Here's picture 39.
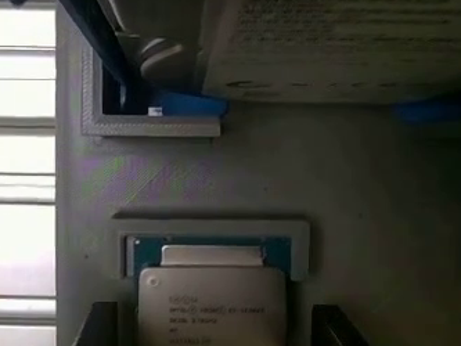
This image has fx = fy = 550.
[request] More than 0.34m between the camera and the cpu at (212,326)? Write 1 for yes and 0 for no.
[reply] 0
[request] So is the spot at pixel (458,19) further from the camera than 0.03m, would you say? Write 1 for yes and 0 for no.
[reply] 1
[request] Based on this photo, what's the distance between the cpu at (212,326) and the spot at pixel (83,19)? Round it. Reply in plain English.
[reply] I get 0.11m.
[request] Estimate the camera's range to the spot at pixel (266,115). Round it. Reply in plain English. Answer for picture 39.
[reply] Roughly 0.17m.
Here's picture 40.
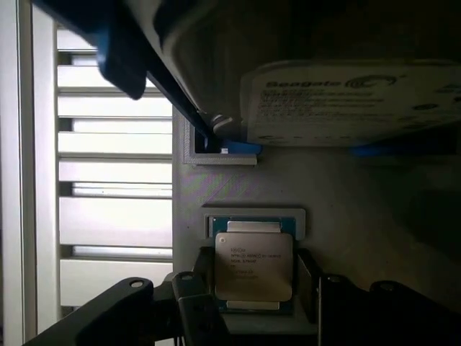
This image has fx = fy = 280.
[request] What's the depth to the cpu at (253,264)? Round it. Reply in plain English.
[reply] 0.15m, roughly.
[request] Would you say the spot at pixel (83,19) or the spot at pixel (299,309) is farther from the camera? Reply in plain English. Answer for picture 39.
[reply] It's the spot at pixel (299,309).
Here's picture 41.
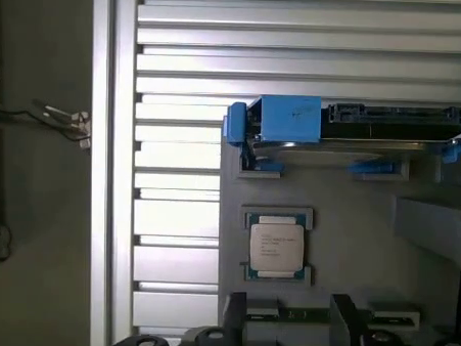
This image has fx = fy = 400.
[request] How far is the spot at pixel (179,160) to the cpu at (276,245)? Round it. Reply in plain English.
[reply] I get 0.11m.
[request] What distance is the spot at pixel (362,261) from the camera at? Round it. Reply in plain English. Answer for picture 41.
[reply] Around 0.32m.
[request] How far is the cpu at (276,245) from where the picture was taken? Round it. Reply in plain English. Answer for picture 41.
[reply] Estimated at 0.31m.
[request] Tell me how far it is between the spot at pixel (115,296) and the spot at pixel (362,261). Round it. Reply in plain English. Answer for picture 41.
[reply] Best guess: 0.21m.
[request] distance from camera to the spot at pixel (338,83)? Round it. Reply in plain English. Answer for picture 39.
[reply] Estimated at 0.12m.
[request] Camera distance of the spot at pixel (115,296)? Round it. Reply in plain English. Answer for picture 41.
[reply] Its depth is about 0.35m.
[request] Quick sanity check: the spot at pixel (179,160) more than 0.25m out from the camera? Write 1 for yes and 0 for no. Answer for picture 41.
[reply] 1
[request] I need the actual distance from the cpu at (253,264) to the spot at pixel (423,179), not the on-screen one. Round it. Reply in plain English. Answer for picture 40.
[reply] It comes to 0.11m.
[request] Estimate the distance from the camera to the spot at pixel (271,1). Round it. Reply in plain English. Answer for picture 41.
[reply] Its depth is about 0.34m.
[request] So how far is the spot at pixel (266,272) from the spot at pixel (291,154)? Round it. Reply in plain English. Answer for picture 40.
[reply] It comes to 0.07m.
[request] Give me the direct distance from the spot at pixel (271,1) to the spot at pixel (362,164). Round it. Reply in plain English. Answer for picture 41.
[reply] ~0.15m
